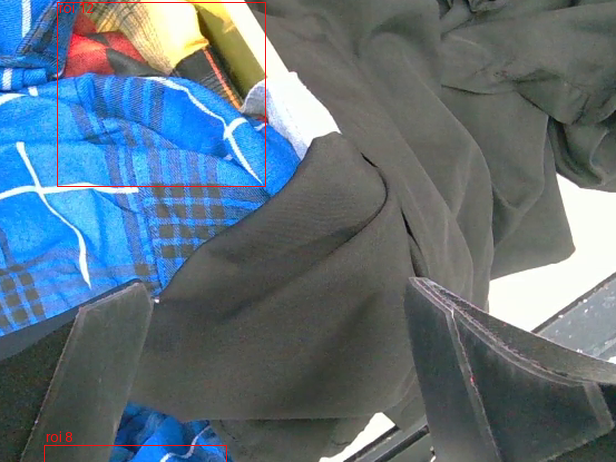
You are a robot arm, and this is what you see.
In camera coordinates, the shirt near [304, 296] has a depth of 163 millimeters.
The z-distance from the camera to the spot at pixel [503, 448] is 81 millimeters.
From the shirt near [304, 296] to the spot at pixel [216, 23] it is 138 millimeters.
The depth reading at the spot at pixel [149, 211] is 214 millimeters.
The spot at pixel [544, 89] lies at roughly 323 millimeters from the camera.
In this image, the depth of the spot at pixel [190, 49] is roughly 225 millimeters.
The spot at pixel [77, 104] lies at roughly 214 millimeters from the camera.
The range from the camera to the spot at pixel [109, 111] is 220 millimeters.
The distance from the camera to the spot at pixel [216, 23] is 208 millimeters.
